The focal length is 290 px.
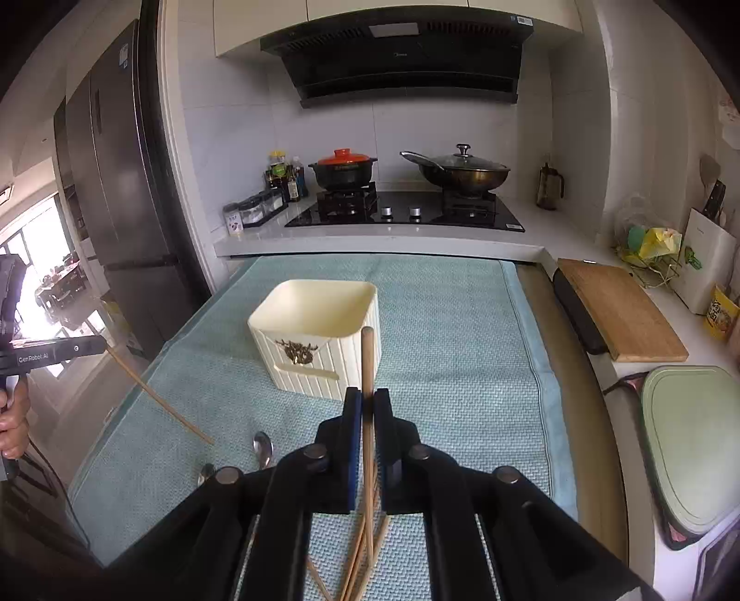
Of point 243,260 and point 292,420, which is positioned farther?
point 243,260

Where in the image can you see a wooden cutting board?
(617, 310)

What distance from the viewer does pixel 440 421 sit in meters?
0.358

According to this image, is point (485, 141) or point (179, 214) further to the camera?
point (485, 141)

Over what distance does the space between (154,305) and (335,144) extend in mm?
1144

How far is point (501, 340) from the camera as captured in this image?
468mm

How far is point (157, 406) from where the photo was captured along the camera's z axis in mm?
402

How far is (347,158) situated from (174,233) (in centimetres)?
66.1

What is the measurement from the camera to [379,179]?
3.835ft

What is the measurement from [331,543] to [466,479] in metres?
0.272

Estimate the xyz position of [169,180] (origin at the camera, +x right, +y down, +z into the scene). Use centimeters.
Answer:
(-63.0, -44.8, 66.5)

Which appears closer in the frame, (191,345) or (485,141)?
(191,345)

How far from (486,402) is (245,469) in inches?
13.60

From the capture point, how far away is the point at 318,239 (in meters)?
0.774

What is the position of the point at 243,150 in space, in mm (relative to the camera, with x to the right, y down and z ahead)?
(-496, -688, 925)

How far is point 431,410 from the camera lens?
37.3cm

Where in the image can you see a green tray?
(690, 443)

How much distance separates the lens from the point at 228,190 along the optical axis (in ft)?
2.942

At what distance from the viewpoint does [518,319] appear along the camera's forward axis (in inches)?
19.88
